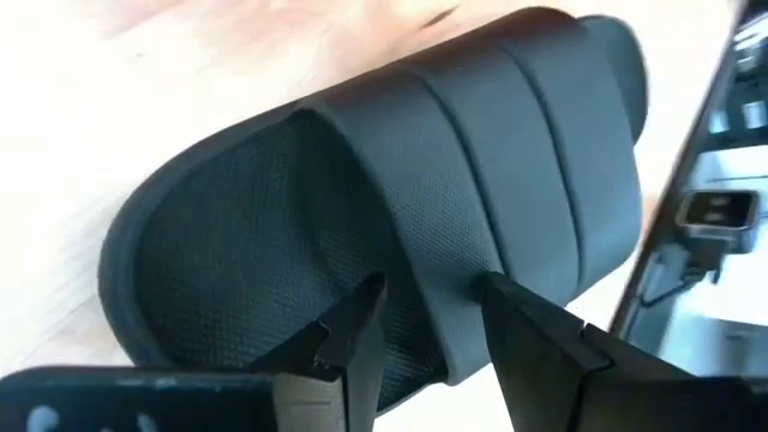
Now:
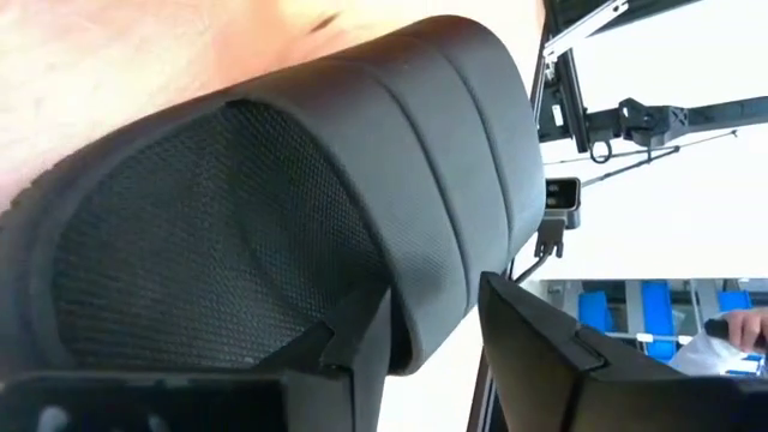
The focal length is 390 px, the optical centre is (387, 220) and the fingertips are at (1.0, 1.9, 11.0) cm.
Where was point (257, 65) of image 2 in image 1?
[370, 59]
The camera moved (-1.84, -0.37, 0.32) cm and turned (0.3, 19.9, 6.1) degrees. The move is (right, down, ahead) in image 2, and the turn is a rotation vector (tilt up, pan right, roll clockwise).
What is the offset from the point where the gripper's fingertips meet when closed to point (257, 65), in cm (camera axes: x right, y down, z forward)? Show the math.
Match in image 1: (370, 59)
Lens distortion: small
Corrected for the turn = (370, 59) rotated by (-0.3, -19.9, -6.1) degrees = (207, 58)
Shift in x = 207 − 257 = -50 px
Pixels from centre = 207 − 387 = -180 px
Depth = (focal length × move right − pixels from centre × move ahead) / shift = (390 × (-1.84) − (-180) × 0.32) / (-50) = (-717.6 − (-57.6)) / (-50) = -660 / (-50) = 13.2 cm
Right of the camera = (x − centre x) × depth / focal length = (257 − 387) × 13.2 / 390 = -4.4 cm
Down from the camera = (y − centre y) × depth / focal length = (65 − 220) × 13.2 / 390 = -5.2 cm
From the fingertips = (right, down, depth) − fingertips = (-4.4, -5.2, 13.2) − (1.0, 1.9, 11.0) = (-5.4, -7.1, 2.2) cm
Would closing now pinch that exact spot? no
